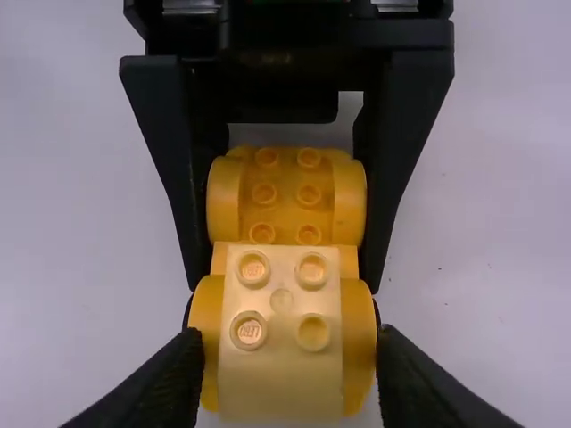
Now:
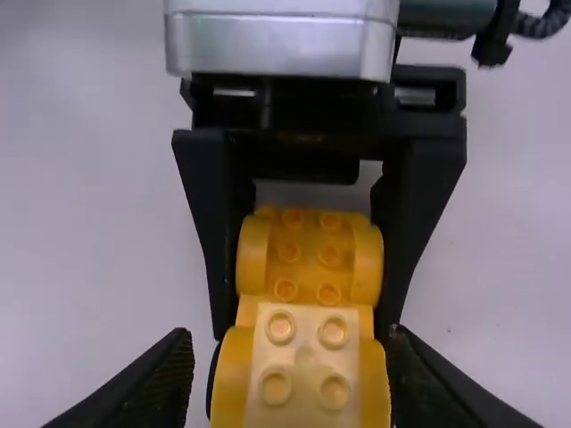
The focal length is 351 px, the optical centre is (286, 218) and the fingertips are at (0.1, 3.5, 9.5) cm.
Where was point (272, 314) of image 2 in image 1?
[243, 256]
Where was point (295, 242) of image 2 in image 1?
[271, 182]
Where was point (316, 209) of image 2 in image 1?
[293, 148]
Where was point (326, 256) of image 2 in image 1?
[305, 195]
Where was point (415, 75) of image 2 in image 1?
out of view
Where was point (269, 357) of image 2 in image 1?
[242, 301]
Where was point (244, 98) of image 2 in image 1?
[201, 17]
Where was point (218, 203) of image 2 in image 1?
[179, 141]
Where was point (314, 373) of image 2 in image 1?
[291, 314]
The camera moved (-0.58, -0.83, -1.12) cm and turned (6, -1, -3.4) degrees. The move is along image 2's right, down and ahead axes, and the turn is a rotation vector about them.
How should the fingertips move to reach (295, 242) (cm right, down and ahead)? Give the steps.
In image 1: (271, 182)
Lens distortion: small
With the camera's turn undone = (271, 182) rotated by (-6, 1, 3.4) degrees = (278, 218)
Disparity in y = 218 - 242 = -24 px
Pixels from centre = 218 - 218 = 0 px
Depth = (focal length * move down - pixels from centre * move ahead) / disparity = (351 * (-0.83) - 0 * (-1.12)) / (-24) = (-291.33 - 0) / (-24) = -291.33 / (-24) = 12.1 cm
Right of the camera = (x - centre x) * depth / focal length = (295 - 286) * 12.1 / 351 = 0.3 cm
Down from the camera = (y - centre y) * depth / focal length = (242 - 218) * 12.1 / 351 = 0.8 cm
From the fingertips = (right, down, depth) - fingertips = (0.3, 0.8, 12.1) - (0.1, 3.5, 9.5) = (0.2, -2.7, 2.6) cm
Between the fingers? no
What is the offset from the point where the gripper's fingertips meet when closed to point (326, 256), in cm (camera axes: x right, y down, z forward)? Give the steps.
In image 1: (305, 195)
Lens distortion: small
With the camera's turn undone = (305, 195) rotated by (-6, 1, 3.4) degrees = (311, 233)
Disparity in y = 233 - 256 = -23 px
Pixels from centre = 233 - 218 = 15 px
Depth = (focal length * move down - pixels from centre * move ahead) / disparity = (351 * (-0.83) - 15 * (-1.12)) / (-23) = (-291.33 - (-16.8)) / (-23) = -274.53 / (-23) = 11.9 cm
Right of the camera = (x - centre x) * depth / focal length = (326 - 286) * 11.9 / 351 = 1.4 cm
Down from the camera = (y - centre y) * depth / focal length = (256 - 218) * 11.9 / 351 = 1.3 cm
From the fingertips = (right, down, depth) - fingertips = (1.4, 1.3, 11.9) - (0.1, 3.5, 9.5) = (1.3, -2.2, 2.4) cm
Between the fingers? no
